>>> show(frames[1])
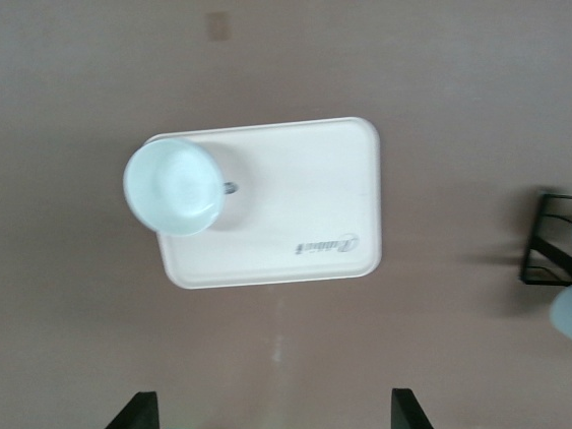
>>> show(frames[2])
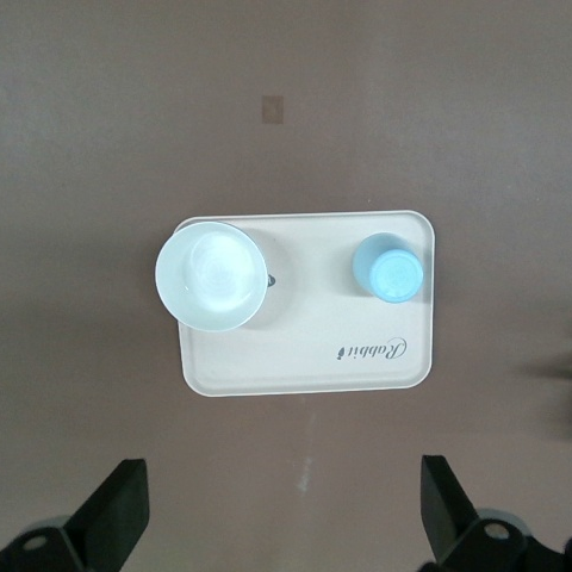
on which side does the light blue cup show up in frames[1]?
left
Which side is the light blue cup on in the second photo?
right
